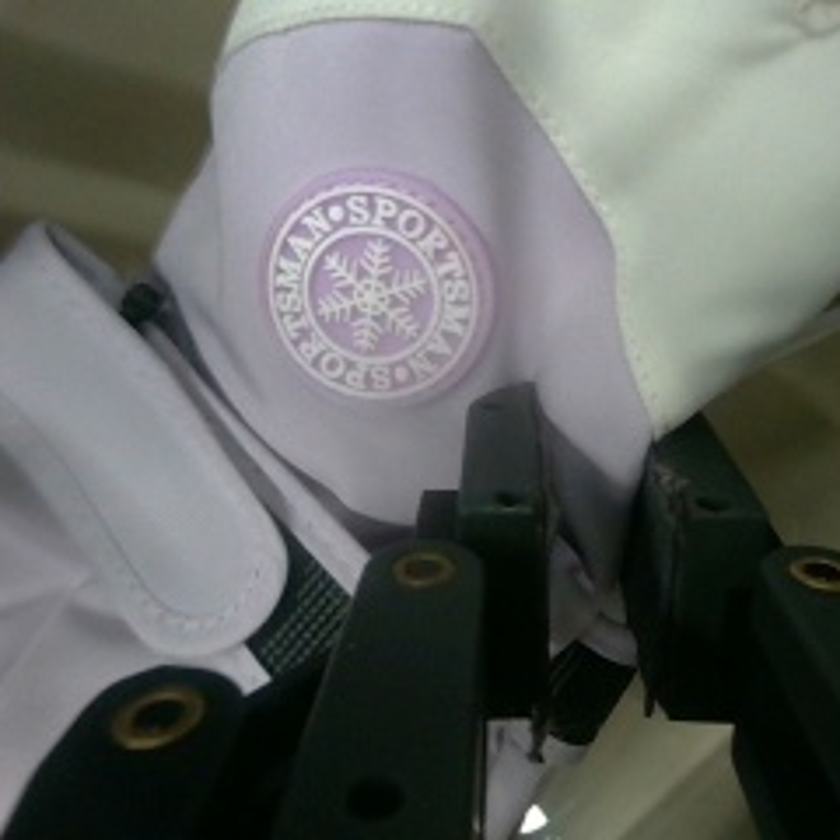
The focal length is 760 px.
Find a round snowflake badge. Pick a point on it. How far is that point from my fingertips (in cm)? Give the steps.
Where the fingertips would meet: at (563, 463), depth ≈ 11.2 cm
Round snowflake badge: at (376, 267), depth ≈ 8.0 cm
Ahead = object depth - fingertip depth = 8.0 - 11.2 = -3.2 cm
Right of the fingertips ≈ -2.2 cm
Down from the fingertips ≈ -2.3 cm
Total distance = sqrt(ahead^2 + right^2 + down^2) = sqrt((-3.2)^2 + (-2.2)^2 + (-2.3)^2) = 4.5 cm
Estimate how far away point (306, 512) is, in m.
0.085
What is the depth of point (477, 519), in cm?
7.2
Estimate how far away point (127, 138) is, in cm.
17.2
